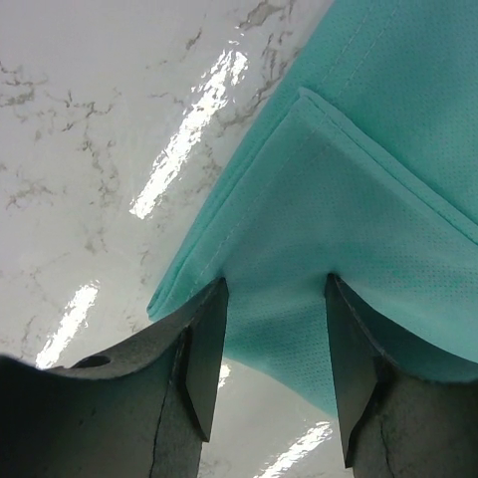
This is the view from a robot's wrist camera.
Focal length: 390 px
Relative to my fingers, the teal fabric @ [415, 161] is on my right.
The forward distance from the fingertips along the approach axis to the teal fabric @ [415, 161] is 0.024 m.
